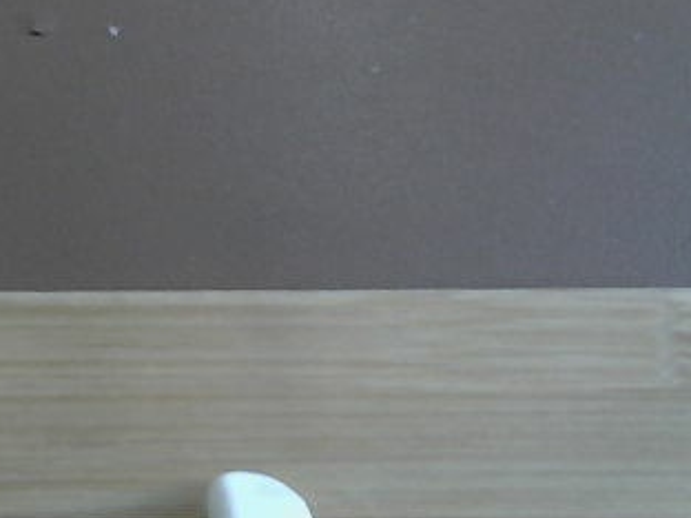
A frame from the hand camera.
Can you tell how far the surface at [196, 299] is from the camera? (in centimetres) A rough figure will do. 18 cm
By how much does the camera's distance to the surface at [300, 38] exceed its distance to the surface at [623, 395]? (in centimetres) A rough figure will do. 4 cm
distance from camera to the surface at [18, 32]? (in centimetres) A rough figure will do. 22 cm
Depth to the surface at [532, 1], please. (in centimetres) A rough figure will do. 23 cm
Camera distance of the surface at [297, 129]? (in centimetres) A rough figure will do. 21 cm
